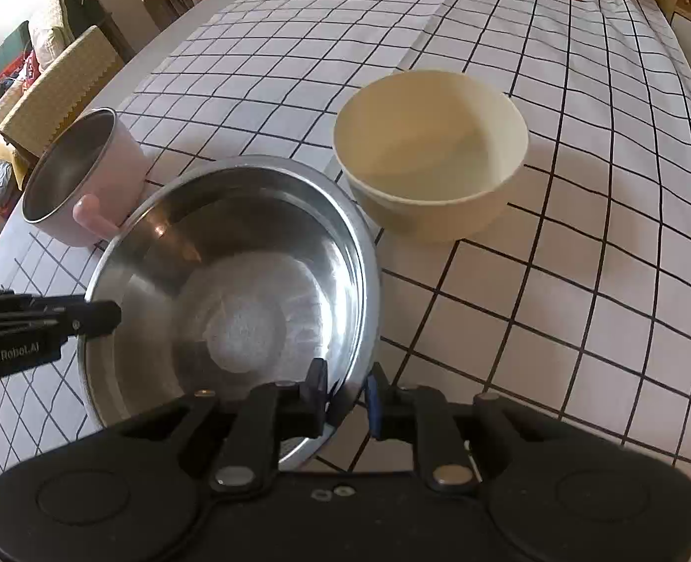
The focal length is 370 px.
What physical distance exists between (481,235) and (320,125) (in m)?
0.16

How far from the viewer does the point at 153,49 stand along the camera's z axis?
0.46 m

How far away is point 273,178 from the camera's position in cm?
17.7

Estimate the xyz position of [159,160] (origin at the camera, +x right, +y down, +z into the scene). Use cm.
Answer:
(-18.5, -12.1, 32.1)

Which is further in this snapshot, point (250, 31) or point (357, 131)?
point (250, 31)

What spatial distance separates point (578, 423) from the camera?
0.17 m

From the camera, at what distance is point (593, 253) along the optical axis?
205 mm

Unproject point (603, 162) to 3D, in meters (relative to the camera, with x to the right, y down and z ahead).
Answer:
(0.204, -0.094, 0.229)

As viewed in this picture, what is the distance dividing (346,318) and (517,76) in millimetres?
288

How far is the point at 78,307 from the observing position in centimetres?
15.1

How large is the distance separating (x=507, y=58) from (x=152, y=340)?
0.39 m

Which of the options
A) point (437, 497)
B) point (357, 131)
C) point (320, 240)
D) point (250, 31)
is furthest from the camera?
point (250, 31)

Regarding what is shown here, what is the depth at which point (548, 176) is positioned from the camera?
0.766 feet

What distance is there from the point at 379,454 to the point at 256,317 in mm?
101

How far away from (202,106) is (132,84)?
20.7 cm

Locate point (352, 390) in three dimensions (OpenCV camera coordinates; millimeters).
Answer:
(3, 40, 129)

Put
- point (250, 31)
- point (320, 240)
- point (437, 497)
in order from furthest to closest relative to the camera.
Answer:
point (250, 31) > point (320, 240) > point (437, 497)

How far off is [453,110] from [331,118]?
0.359 ft

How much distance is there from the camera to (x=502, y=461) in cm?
6.2

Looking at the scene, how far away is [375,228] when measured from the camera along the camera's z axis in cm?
24.3

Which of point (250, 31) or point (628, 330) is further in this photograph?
point (250, 31)

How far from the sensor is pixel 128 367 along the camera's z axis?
6.98 inches

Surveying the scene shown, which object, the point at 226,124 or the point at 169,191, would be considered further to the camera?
the point at 226,124
